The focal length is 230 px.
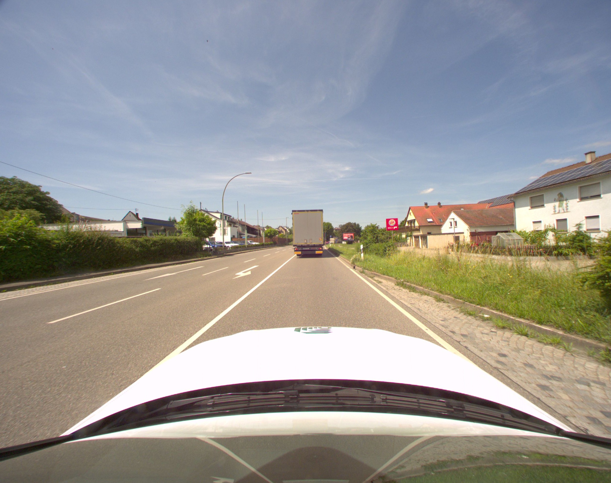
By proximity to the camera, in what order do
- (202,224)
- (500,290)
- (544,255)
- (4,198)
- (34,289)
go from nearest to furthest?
(500,290) → (544,255) → (34,289) → (202,224) → (4,198)

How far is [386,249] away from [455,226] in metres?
30.8

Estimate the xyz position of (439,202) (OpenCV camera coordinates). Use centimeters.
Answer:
(3079, -890, 5446)

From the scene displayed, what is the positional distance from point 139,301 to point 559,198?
113 feet

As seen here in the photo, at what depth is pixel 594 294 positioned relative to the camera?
11.9 feet

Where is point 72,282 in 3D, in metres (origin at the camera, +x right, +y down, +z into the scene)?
(-10.17, 1.80, 9.78)

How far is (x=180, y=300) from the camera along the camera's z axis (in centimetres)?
594

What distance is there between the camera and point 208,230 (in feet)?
74.2

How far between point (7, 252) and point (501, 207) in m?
56.0

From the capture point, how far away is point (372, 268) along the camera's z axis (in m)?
9.92

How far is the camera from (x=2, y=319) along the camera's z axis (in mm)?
4802

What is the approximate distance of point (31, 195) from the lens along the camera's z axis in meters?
37.5

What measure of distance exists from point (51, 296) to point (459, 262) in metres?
12.5

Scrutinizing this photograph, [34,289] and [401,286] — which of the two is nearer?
[401,286]

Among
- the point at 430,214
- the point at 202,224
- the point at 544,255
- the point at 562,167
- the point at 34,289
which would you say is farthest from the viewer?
the point at 430,214

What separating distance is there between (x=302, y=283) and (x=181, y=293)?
12.4 ft

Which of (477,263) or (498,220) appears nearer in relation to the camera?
(477,263)

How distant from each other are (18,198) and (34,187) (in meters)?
4.78

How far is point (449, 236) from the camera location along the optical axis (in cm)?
3786

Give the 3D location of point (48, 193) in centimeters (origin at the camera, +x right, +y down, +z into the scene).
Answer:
(-4443, -789, 3885)

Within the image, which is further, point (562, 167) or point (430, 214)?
point (430, 214)

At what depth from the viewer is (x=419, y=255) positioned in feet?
32.9

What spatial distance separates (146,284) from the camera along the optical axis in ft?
28.2
